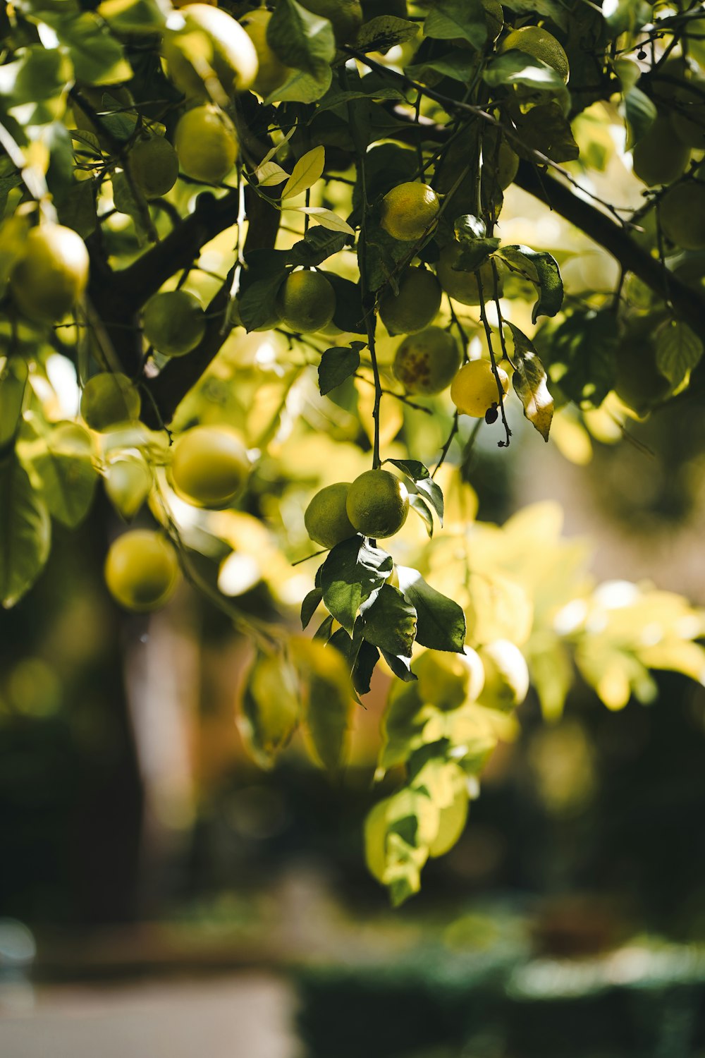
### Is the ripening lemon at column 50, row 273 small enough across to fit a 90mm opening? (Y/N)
Y

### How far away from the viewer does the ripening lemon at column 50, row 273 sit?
31.4in

